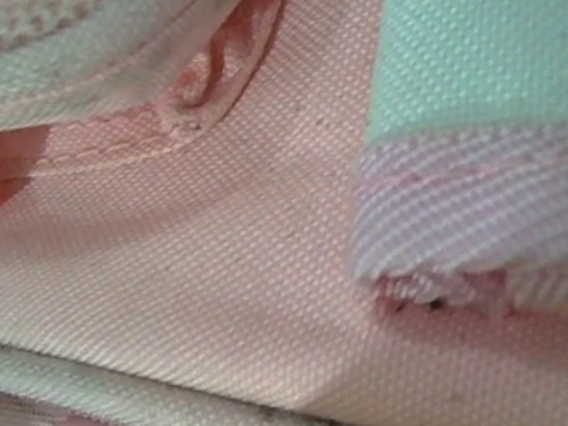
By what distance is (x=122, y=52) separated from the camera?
7.8 centimetres

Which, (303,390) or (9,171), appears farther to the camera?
(9,171)

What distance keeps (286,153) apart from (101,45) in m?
0.02

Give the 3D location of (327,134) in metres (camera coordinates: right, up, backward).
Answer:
(0.005, 0.009, -0.078)

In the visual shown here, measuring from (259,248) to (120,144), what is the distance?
26 millimetres

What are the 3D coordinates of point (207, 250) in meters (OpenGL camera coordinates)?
(-0.008, -0.004, -0.078)

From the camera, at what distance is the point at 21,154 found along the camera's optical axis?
0.09m

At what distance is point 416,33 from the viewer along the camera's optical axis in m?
0.07

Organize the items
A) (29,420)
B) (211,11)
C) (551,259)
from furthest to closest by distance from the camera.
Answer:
(29,420), (211,11), (551,259)

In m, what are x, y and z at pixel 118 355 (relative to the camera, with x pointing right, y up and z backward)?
(-0.018, -0.016, -0.077)

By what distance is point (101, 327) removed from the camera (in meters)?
0.08

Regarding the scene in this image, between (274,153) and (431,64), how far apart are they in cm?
2.4

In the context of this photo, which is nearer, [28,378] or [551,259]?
[551,259]

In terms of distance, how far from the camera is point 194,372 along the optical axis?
7.2cm

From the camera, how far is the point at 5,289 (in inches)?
3.48

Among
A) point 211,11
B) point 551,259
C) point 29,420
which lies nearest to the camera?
point 551,259

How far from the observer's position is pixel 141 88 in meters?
0.08

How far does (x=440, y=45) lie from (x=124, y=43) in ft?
0.12

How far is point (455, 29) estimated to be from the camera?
0.205 feet

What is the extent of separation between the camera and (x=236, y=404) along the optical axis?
7.2 centimetres

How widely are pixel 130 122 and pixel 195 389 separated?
0.113 ft
